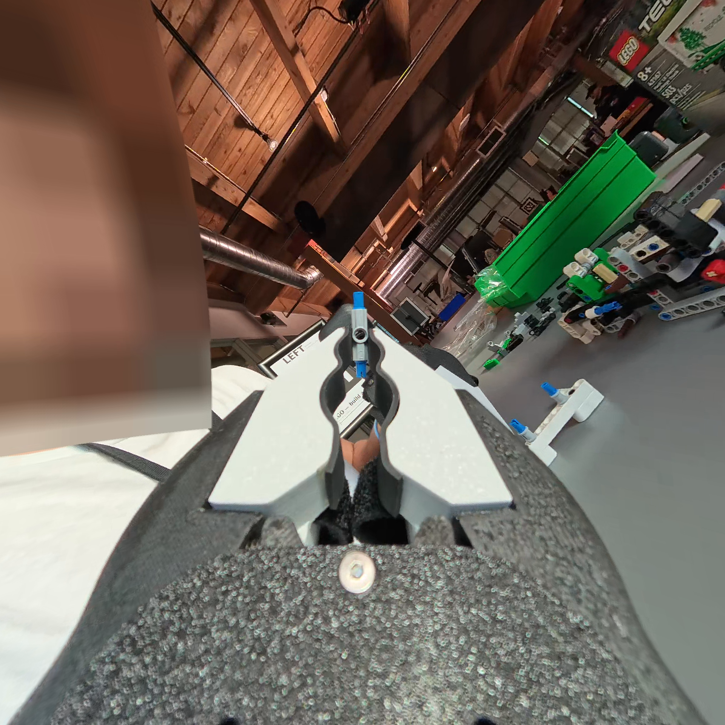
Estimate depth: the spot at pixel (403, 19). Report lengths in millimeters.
3118
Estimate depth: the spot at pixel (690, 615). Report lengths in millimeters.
89
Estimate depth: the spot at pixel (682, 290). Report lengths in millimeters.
194
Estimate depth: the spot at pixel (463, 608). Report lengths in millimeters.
45
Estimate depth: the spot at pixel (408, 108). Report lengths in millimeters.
3823
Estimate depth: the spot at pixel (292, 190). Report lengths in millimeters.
4034
